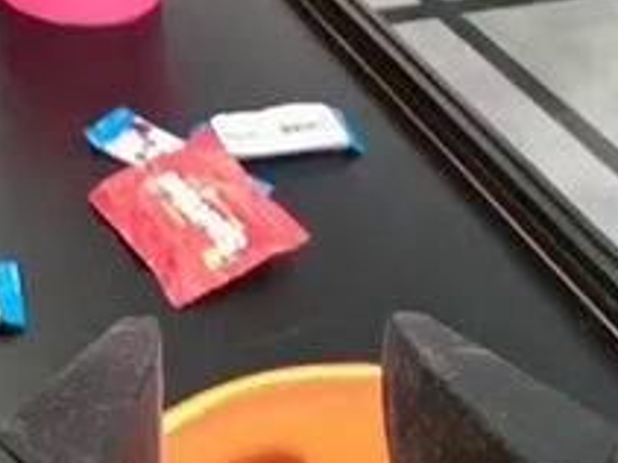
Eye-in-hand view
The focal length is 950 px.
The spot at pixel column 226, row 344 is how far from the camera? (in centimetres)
approximately 41.5 cm
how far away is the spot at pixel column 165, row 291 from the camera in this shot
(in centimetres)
approximately 42.9 cm
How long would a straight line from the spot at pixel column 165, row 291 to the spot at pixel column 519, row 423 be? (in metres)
approximately 0.358 m
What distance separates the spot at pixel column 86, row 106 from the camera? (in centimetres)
approximately 51.6 cm
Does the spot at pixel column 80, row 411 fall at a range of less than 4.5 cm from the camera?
no
